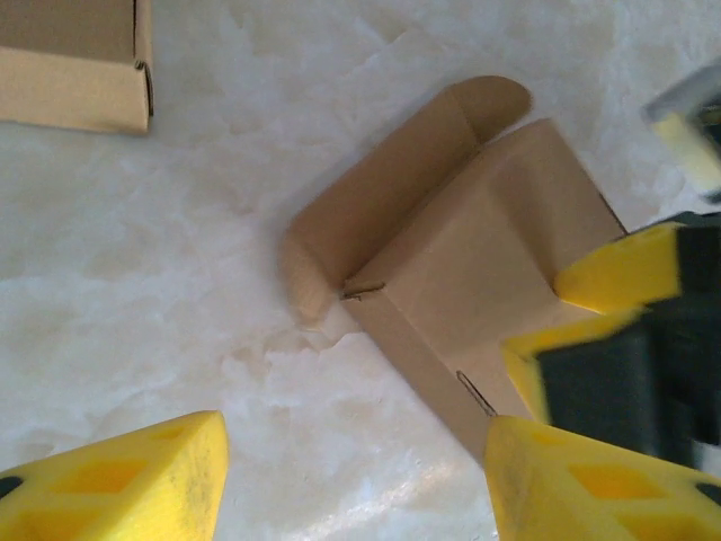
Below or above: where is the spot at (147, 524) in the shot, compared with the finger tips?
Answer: below
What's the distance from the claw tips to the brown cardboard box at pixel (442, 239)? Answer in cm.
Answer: 14.2 centimeters
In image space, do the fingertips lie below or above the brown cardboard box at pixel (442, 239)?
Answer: below
